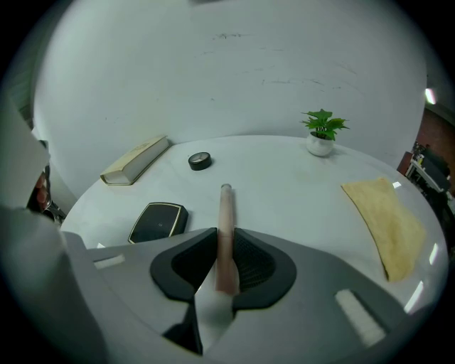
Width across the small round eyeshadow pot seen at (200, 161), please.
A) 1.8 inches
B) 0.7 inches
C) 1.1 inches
A
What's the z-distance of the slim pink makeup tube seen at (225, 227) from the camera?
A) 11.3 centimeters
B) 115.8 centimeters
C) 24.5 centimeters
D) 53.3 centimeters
A
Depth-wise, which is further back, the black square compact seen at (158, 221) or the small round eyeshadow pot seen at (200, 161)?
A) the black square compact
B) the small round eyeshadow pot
B
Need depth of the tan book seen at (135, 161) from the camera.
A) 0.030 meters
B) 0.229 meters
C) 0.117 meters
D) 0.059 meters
B
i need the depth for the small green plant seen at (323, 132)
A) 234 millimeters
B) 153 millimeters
B
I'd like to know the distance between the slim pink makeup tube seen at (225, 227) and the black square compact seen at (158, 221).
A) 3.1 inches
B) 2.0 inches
A
